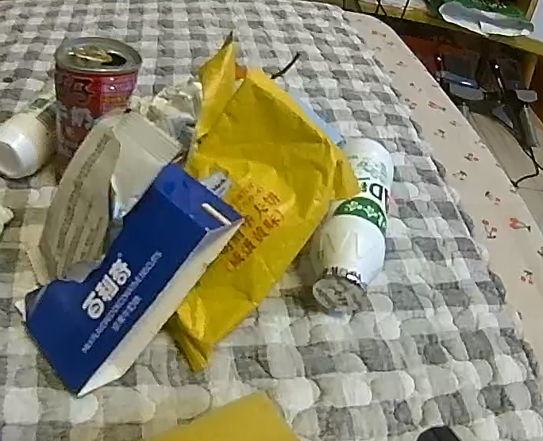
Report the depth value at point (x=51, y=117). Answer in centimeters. The camera is 27.8 cm from point (x=51, y=117).
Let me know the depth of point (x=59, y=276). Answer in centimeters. Roughly 19.9 cm from the viewpoint.
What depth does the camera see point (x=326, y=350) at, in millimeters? Roughly 224 mm.
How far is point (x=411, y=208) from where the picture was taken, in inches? Roughly 12.0 in from the viewpoint.
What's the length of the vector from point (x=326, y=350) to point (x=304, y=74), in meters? It's about 0.265 m.
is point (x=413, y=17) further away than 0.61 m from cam Yes
